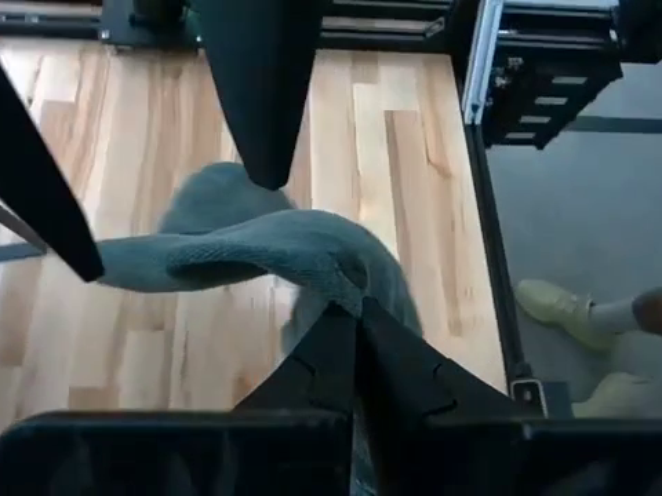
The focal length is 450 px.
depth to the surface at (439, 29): 560 mm
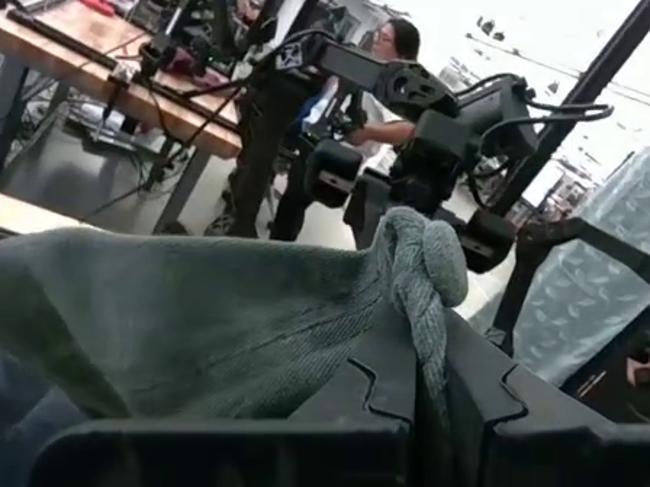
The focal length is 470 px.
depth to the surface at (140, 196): 2718 mm
